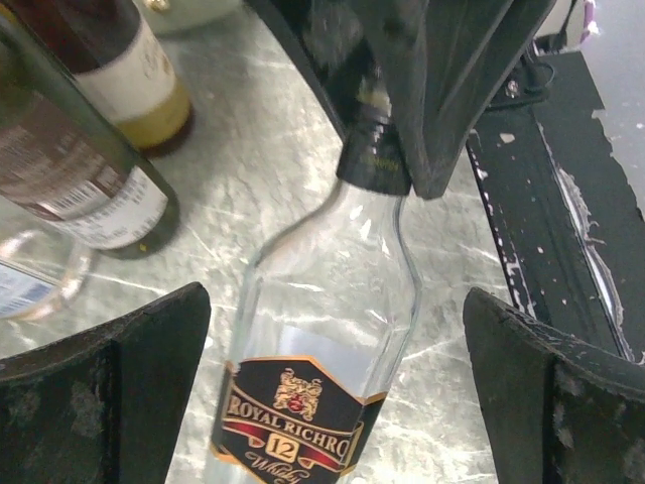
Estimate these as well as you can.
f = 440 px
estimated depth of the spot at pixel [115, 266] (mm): 351
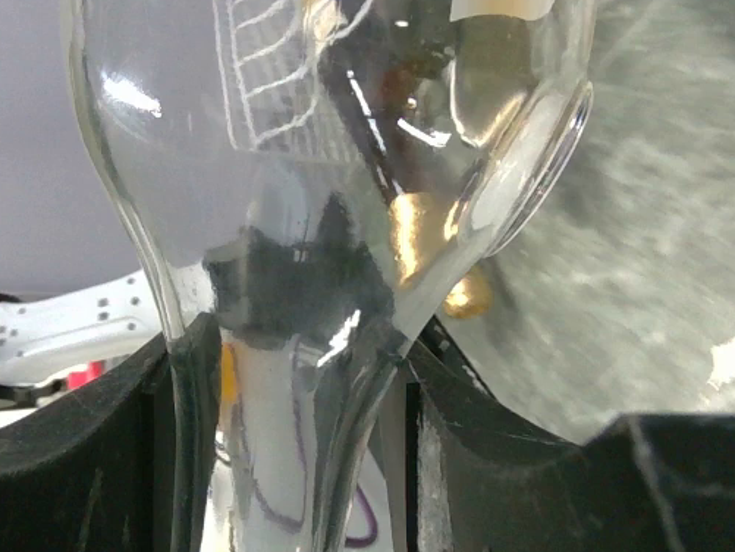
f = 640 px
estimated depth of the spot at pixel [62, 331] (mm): 459
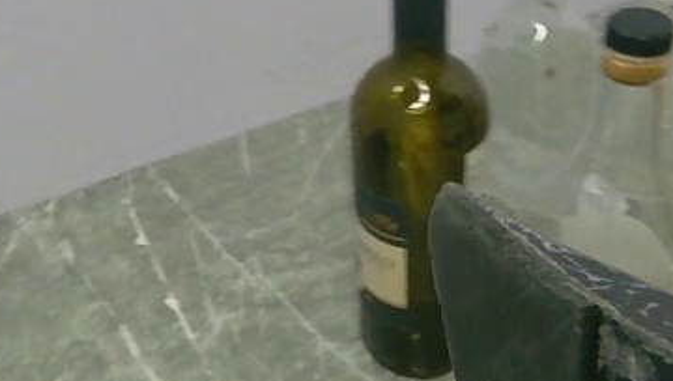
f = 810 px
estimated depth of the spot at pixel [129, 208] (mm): 668
